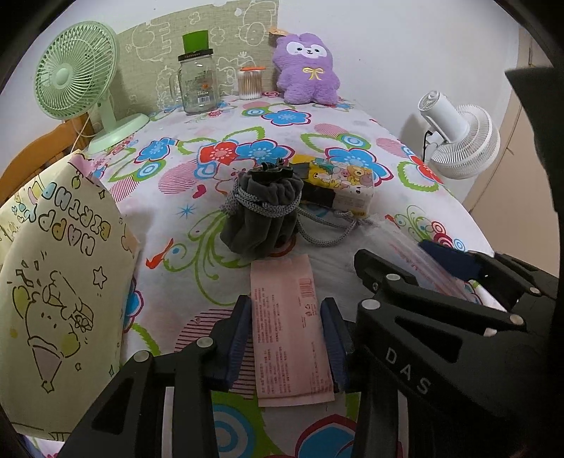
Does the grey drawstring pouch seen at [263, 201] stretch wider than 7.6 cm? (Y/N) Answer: N
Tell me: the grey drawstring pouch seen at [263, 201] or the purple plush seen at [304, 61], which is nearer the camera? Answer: grey drawstring pouch
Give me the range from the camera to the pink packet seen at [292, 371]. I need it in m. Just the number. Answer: 0.097
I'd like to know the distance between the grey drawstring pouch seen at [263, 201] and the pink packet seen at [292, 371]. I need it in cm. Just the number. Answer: 9.1
